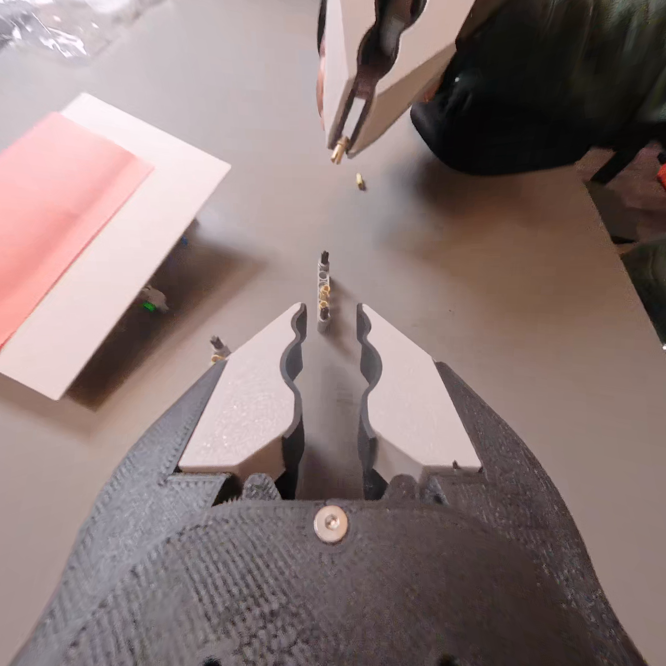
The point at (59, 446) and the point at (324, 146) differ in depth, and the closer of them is the point at (59, 446).
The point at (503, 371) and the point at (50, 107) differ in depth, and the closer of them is the point at (503, 371).
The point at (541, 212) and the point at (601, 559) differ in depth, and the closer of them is the point at (601, 559).
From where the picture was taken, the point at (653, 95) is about 24 centimetres away.
